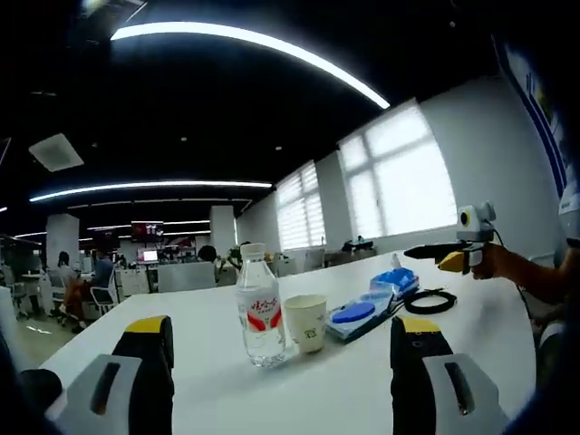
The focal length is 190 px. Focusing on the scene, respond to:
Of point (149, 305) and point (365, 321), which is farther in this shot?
point (149, 305)

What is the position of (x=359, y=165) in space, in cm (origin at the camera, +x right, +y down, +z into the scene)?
(120.8, -105.6, 295.1)

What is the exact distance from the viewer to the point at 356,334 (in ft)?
0.933

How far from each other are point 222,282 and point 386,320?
276.6cm

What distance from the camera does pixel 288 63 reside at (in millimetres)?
1652

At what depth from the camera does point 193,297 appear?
28.97 inches

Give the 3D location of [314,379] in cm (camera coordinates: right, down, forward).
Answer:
(3.3, 18.8, 18.3)

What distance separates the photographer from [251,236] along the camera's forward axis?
611.0 centimetres

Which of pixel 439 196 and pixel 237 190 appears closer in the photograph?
pixel 439 196

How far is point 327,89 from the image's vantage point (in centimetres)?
213.5

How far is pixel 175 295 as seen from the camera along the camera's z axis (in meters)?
0.779

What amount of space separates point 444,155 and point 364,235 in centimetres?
177.2

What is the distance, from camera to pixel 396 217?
2.418 meters

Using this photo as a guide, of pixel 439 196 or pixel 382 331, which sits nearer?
pixel 382 331

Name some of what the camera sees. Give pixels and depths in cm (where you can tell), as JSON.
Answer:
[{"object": "paper cup", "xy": [306, 322], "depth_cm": 25.4}, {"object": "blue pouch", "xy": [397, 281], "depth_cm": 43.8}, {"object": "clear water bottle", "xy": [258, 305]}, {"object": "white table", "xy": [362, 385], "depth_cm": 15.0}]

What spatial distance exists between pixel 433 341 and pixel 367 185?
10.255ft

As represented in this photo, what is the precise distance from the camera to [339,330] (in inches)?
11.52

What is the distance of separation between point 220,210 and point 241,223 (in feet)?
2.557
